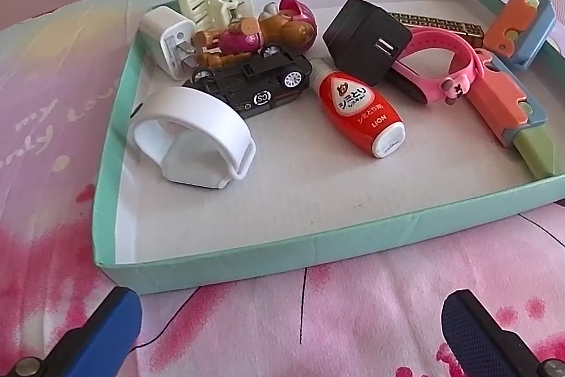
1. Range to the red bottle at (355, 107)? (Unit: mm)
180 millimeters
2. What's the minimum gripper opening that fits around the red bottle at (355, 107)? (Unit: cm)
2.8 centimeters
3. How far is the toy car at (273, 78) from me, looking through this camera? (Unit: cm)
19.4 centimeters
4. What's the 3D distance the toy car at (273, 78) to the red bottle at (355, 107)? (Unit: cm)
4.9 centimeters
